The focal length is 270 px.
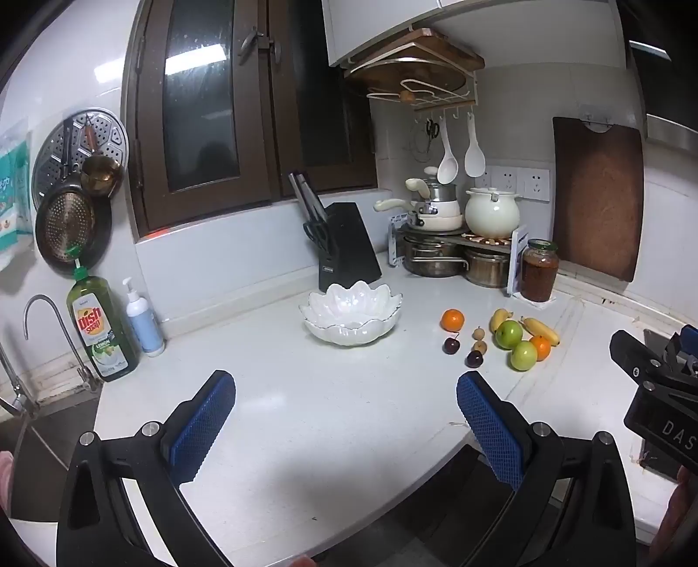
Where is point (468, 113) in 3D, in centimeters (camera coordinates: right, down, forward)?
(33.6, -50.2, 55.2)

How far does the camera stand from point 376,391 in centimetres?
37.8

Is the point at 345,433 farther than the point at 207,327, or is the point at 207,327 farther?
the point at 207,327

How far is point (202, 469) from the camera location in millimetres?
252

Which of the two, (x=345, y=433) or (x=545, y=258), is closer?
(x=345, y=433)

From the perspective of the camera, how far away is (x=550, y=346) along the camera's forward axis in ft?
1.19

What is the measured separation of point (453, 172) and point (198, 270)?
721 mm

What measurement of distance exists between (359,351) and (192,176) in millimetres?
570

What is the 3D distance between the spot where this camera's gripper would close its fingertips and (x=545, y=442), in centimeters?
9.7

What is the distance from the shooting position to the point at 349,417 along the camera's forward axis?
0.34 metres

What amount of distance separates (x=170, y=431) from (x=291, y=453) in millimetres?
269

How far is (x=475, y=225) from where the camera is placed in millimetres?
638

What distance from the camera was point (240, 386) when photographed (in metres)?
0.41

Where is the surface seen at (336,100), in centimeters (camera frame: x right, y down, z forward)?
(-3.2, -63.7, 70.6)

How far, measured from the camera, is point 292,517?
204mm

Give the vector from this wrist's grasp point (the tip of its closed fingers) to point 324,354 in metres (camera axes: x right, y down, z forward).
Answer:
(-0.039, 0.070, 0.347)

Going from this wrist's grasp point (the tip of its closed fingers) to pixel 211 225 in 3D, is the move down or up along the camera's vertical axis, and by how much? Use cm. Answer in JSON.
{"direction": "up", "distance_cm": 20.3}

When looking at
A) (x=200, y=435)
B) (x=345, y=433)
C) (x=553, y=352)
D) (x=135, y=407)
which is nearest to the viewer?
(x=200, y=435)

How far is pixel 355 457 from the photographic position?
275 millimetres

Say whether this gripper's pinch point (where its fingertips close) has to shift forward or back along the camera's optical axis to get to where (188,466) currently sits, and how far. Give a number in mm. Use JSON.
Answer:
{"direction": "back", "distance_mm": 69}

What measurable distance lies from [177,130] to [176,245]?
0.976 ft

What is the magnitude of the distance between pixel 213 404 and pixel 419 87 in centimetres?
73.0

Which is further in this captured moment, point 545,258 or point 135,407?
point 545,258

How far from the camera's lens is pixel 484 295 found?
0.62 metres

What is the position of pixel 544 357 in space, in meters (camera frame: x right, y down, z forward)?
(0.342, 0.106, 0.361)

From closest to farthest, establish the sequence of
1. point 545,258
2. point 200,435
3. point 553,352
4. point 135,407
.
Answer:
point 200,435 < point 135,407 < point 553,352 < point 545,258

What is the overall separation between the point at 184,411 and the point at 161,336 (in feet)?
1.92
